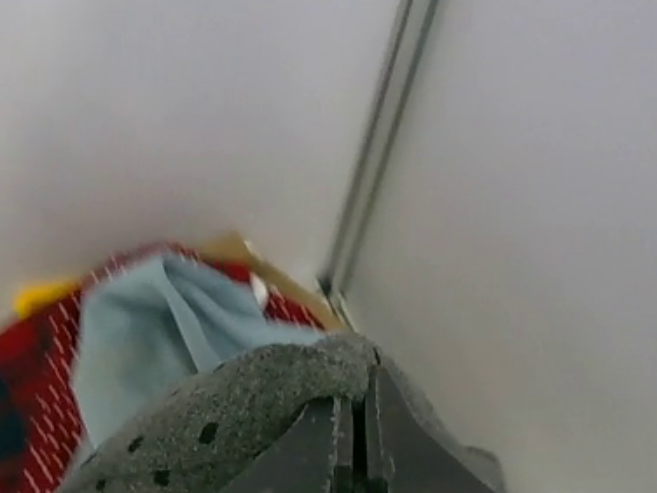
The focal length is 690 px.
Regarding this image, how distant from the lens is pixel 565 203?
0.504m

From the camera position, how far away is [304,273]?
2.776 ft

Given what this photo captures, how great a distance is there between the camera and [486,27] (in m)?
0.550

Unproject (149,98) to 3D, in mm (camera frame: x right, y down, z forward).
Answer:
(-146, -120, 576)

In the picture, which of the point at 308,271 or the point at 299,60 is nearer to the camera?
the point at 299,60

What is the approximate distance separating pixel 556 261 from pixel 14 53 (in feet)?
1.398

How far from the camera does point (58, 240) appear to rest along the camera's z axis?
0.649m

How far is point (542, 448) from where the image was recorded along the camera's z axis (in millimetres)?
574

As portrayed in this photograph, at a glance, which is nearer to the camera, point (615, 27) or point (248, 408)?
point (248, 408)

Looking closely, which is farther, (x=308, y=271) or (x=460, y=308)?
(x=308, y=271)

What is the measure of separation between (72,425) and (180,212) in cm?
23.8

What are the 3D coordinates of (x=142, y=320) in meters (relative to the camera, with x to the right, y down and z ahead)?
(-0.117, 0.047, 0.435)

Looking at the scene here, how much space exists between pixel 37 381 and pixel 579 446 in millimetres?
441

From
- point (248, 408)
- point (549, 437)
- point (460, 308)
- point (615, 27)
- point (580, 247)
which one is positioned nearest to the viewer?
point (248, 408)

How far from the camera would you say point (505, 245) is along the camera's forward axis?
0.575 m

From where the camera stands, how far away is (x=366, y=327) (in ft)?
2.739

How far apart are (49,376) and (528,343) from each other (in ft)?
1.291

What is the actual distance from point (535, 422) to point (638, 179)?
23.9 cm

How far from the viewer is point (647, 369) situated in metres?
0.459

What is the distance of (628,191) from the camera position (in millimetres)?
451

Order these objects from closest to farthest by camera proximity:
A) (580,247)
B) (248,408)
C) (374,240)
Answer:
(248,408) → (580,247) → (374,240)

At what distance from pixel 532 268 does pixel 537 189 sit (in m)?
0.066

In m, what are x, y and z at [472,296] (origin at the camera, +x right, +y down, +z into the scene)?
(0.134, 0.047, 0.629)
